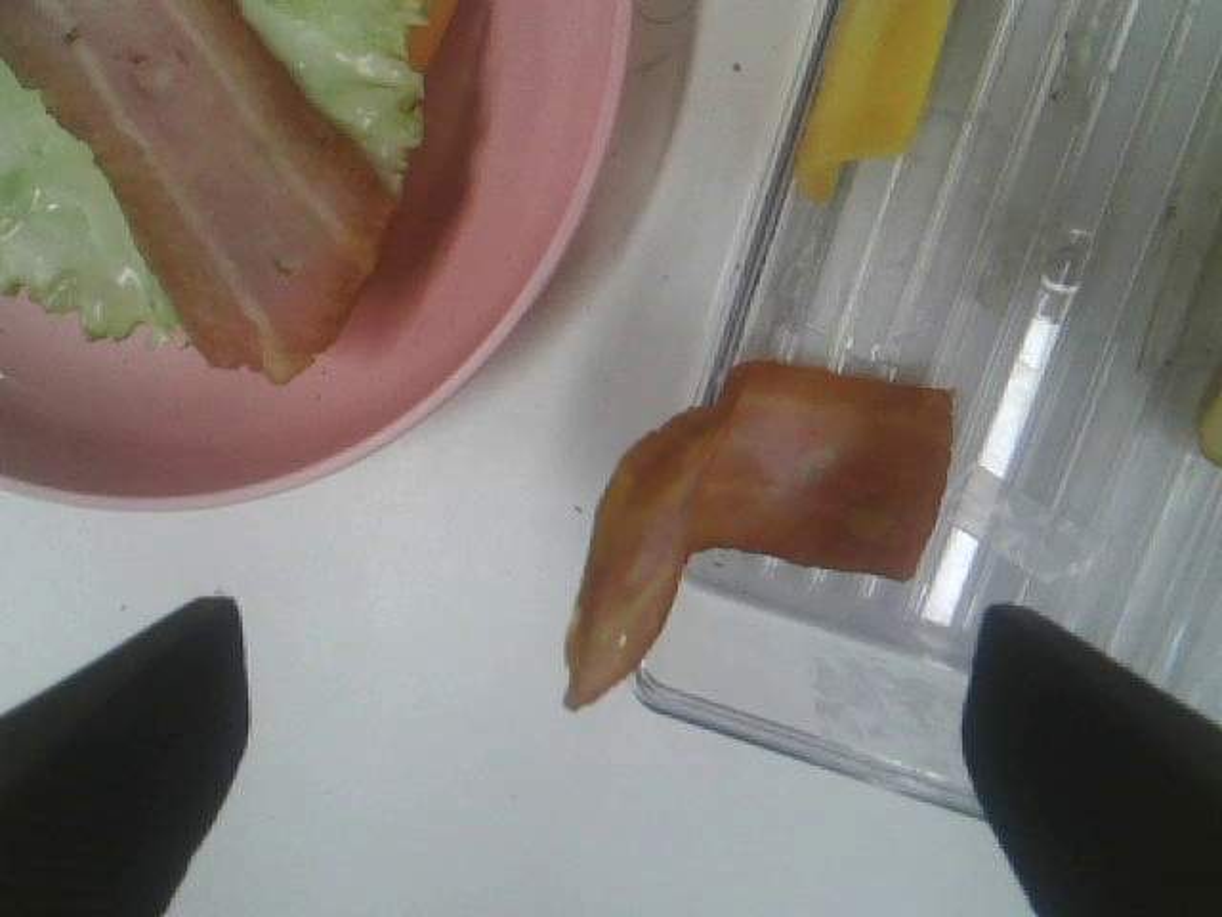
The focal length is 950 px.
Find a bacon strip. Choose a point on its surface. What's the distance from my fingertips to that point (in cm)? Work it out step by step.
Where the fingertips would meet: pixel (612, 671), depth ≈ 12.0 cm
Bacon strip: pixel (256, 209), depth ≈ 18.5 cm
Ahead = object depth - fingertip depth = 18.5 - 12.0 = 6.5 cm
Right of the fingertips ≈ -6.8 cm
Down from the fingertips ≈ -7.2 cm
Total distance = √(ahead² + right² + down²) = √(6.5² + (-6.8)² + (-7.2)²) = 11.8 cm
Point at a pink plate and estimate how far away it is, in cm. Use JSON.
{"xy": [107, 425], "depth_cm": 21.3}
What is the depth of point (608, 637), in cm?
14.2
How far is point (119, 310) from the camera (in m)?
0.192
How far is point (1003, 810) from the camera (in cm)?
11.2
